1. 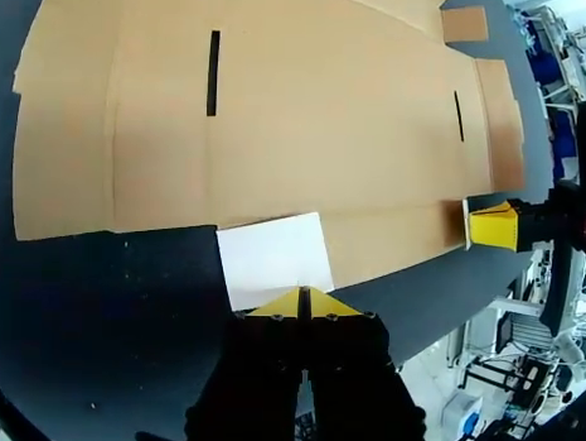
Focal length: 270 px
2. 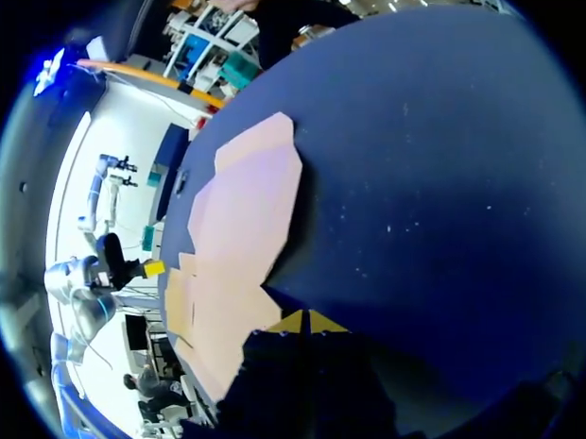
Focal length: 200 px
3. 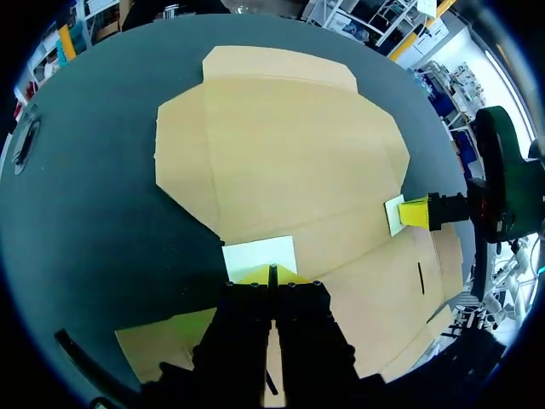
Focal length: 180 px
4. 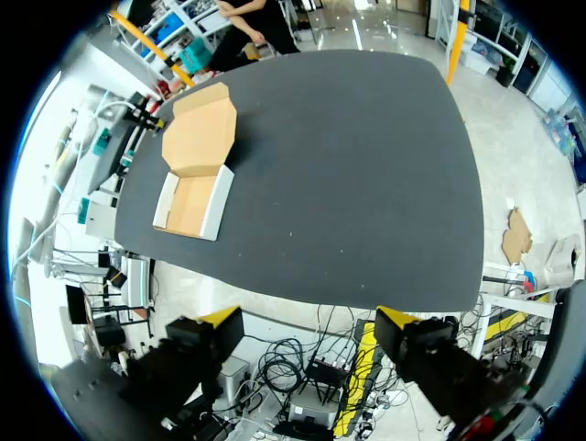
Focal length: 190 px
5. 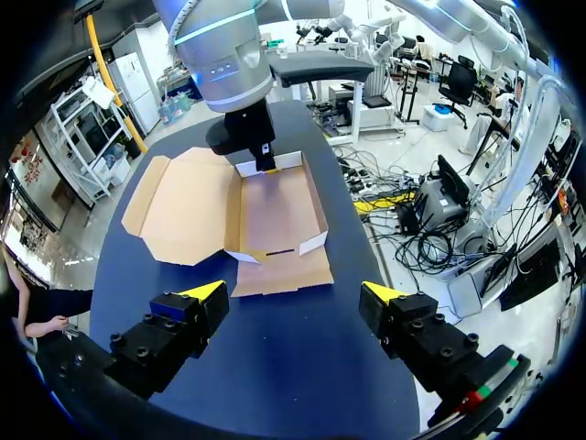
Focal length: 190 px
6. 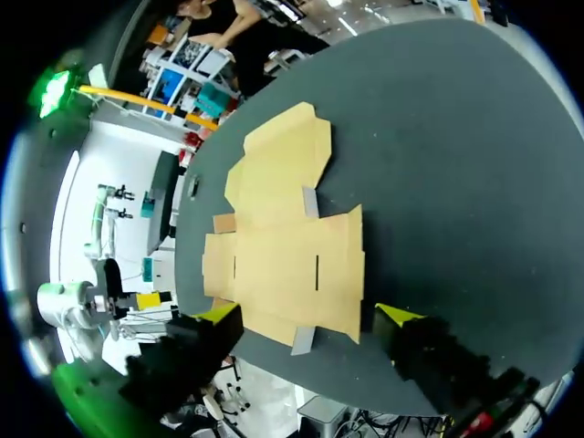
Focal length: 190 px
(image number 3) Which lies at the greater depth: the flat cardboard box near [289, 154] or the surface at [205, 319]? The flat cardboard box near [289, 154] sits farther back.
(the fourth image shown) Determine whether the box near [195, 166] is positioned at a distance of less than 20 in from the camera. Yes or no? yes
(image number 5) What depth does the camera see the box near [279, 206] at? The camera is 13.5 in from the box near [279, 206].
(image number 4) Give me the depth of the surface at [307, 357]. Approximately 34.5 in.
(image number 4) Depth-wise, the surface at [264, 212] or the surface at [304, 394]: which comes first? The surface at [264, 212] is the nearer one.
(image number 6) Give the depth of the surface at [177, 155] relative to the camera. That's 46.8 in.
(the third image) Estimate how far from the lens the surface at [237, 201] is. 4.2 in or so.
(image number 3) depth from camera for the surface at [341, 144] Depth: 5.8 in.
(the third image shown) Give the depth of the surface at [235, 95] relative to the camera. Close to 5.1 in.
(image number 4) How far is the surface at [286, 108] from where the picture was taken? 14.4 in or so.
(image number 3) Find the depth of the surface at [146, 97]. Somewhere near 4.4 in.
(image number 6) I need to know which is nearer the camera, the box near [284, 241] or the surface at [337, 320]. The closer one is the surface at [337, 320].
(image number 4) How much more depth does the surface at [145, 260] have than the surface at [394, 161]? By about 39.2 in.
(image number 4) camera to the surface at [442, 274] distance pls 9.6 in, roughly.
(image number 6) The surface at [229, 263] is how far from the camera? It's about 14.4 in away.
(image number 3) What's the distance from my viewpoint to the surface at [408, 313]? It's about 5.1 in away.
